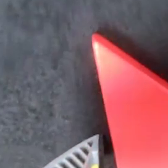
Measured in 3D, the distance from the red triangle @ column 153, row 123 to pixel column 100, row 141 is 2 centimeters.
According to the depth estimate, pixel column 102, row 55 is 9 centimeters from the camera.
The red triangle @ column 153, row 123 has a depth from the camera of 10 centimeters.
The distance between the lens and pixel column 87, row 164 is 10 centimeters.
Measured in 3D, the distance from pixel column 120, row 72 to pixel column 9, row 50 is 3 centimeters.
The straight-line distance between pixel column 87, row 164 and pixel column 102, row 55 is 4 centimeters.
